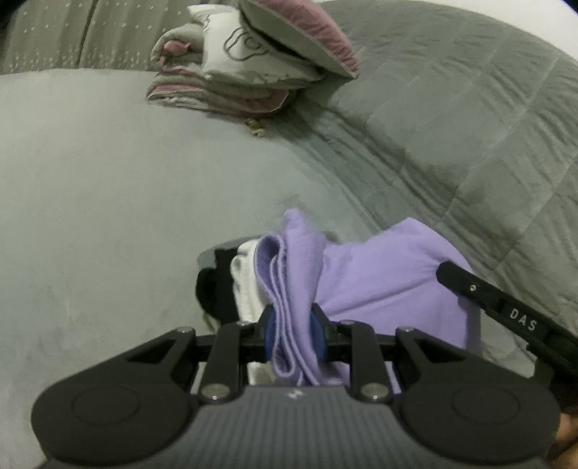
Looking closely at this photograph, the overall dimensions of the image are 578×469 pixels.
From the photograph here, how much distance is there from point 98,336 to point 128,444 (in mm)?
215

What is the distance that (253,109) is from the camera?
783 millimetres

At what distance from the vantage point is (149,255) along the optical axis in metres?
0.284

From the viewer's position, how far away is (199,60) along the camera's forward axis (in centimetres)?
66.5

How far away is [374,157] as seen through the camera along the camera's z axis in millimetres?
591

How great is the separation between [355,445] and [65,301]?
0.925 feet

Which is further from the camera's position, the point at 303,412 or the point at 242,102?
the point at 242,102

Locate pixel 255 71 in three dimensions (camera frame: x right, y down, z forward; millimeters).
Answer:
(-112, -518, 647)

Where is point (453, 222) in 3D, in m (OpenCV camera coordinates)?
(0.293, -0.054, 0.434)

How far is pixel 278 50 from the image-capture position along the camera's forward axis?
63.5 cm

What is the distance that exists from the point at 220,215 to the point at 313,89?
621 mm

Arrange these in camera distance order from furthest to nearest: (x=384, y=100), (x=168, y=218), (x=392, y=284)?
(x=384, y=100) → (x=168, y=218) → (x=392, y=284)

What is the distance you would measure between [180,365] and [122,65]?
2.438 m

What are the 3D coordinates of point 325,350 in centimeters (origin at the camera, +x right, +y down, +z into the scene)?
(1.2, 3.8, 10.0)

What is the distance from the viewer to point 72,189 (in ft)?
0.966

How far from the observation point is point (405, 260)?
21.3 centimetres

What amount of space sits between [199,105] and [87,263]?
26.87 inches

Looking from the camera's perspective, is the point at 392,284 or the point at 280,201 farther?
the point at 280,201

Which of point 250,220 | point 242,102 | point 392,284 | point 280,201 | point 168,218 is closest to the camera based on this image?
point 392,284

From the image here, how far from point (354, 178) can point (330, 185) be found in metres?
0.067

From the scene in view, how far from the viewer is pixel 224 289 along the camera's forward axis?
0.222m

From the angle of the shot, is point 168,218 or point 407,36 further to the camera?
point 407,36

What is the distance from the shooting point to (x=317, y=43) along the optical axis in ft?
1.807
